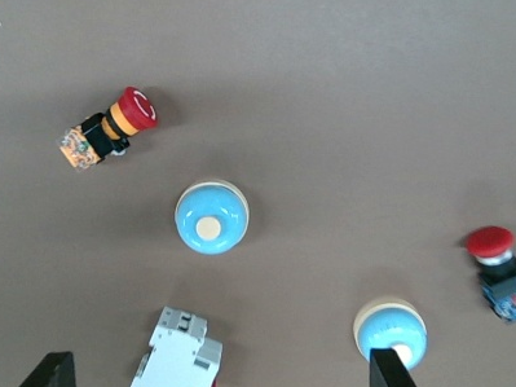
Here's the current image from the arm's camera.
[request] To stop the red-capped push button near (489, 242) from being pushed sideways into the white breaker, which side of the red-capped push button near (489, 242) should a stopper go on, left or right, as the camera sees it?
A) right
B) left
[reply] B
[request] If the gripper were lined up over the red-capped push button near (489, 242) but meant to reach the white breaker, which way should it shift in the image, right or left?
A) left
B) right
[reply] A
[request] If your eyes travel down the frame, which of the red-capped push button near (489, 242) or the white breaker is the final one they meet?
A) the red-capped push button
B) the white breaker
[reply] B
